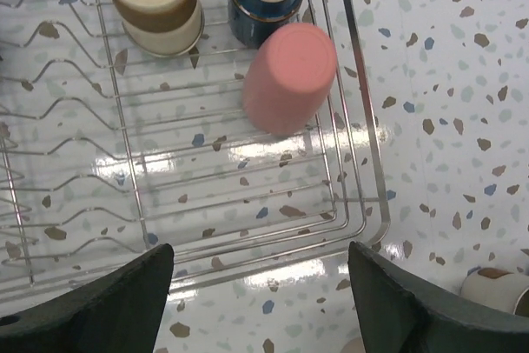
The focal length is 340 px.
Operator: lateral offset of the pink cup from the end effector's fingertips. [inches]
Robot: Should be 0.7 inches right.
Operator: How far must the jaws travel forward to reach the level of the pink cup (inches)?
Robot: Estimated 5.7 inches.
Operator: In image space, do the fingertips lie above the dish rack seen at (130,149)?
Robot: No.
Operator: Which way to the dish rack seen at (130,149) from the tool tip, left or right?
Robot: Going by the photo, left.
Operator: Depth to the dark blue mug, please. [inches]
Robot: Approximately 10.5 inches.
